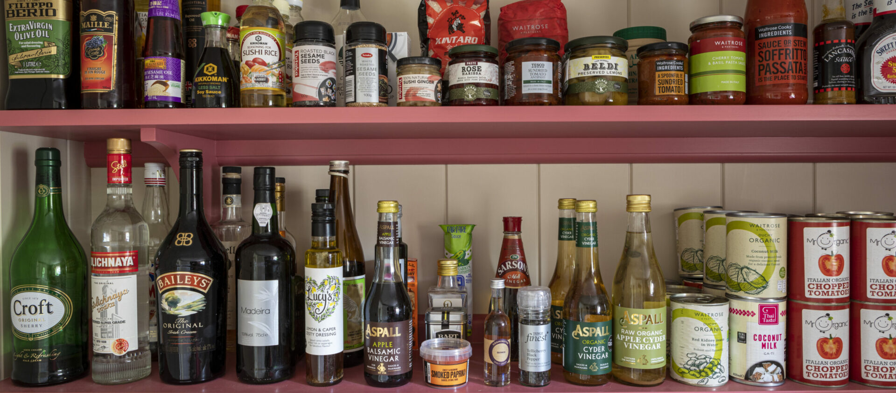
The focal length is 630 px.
Depth reading at the aspall organic cyder vinegar bottle at (638, 304), in centimetres? Reply in plain English.
Judging by eye, the aspall organic cyder vinegar bottle at (638, 304) is 81.7 cm from the camera.
depth from camera for the green glass bottle at (48, 289)
Use centimetres. Reply in plain English.
In this image, the depth of the green glass bottle at (48, 289) is roughly 81.7 cm.
How far away does the small glass bottle at (496, 338) sit from the point where this was shot, in centimetres? Reply in plain English.
Measured from the camera, the small glass bottle at (496, 338) is 81.0 cm away.
If I'm looking through this camera, how far away is the spot at pixel (836, 262), in centimetres? Reply in plain English.
Relative to the camera, the spot at pixel (836, 262) sits at a depth of 79.3 cm.
Find the real distance, not the image one, between the small glass bottle at (496, 338) and the green glass bottle at (48, 289). Use centimetres. Reply in plain English.
The small glass bottle at (496, 338) and the green glass bottle at (48, 289) sit about 58.4 cm from each other.
I'd like the distance from the camera to the spot at pixel (866, 193). Use centimetres. Reply in plain English.
From the lens, the spot at pixel (866, 193) is about 100.7 cm away.
I'd like to know the distance between the spot at pixel (866, 193) and the aspall organic cyder vinegar bottle at (638, 304). Use centimetres. Reply in plain English.
The actual distance between the spot at pixel (866, 193) and the aspall organic cyder vinegar bottle at (638, 304) is close to 48.7 cm.
